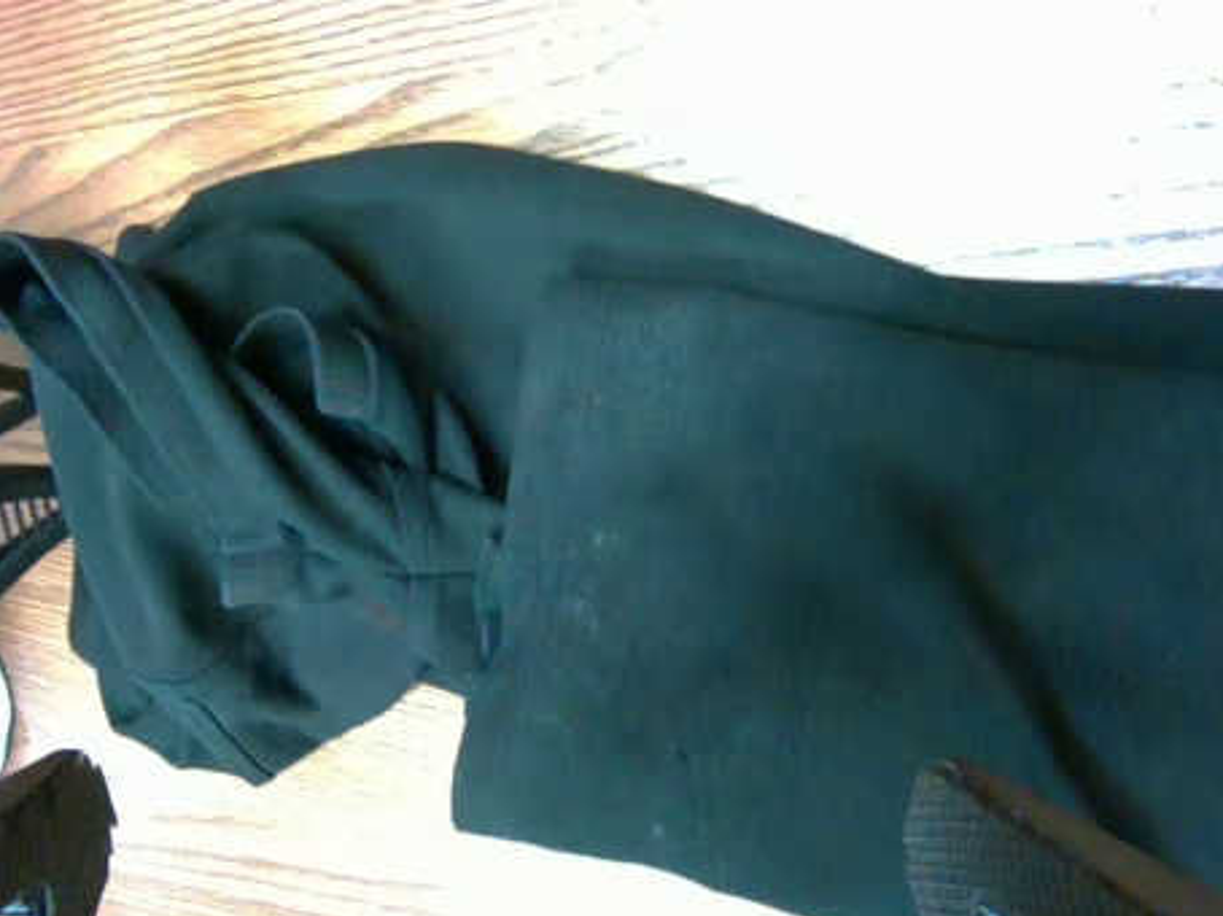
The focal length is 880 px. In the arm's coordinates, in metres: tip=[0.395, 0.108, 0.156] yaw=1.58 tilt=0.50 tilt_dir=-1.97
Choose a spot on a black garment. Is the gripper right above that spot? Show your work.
Black garment: at (812, 515)
Where the gripper would land: (767, 500)
Error right in the image ≈ 0.011 m
Error up in the image ≈ -0.002 m
Image right, in the arm's axes = (cos(yaw), sin(yaw)) = (cos(1.58), sin(1.58)) = (-0.009, 1.000)
Image up, in the arm's axes = (-sin(yaw), cos(yaw)) = (-1.000, -0.009)
Move = error right × image right + error up × image up = 0.011 × (-0.009, 1.000) + (-0.002) × (-1.000, -0.009) = (0.002, 0.011) m
Target = tip + move = (0.395, 0.108) + (0.002, 0.011) = (0.397, 0.119) m
Distance to move = √(0.002² + 0.011²) = 0.011 m
Lined up (within 0.02 m)? 0.011 < 0.02, so yes
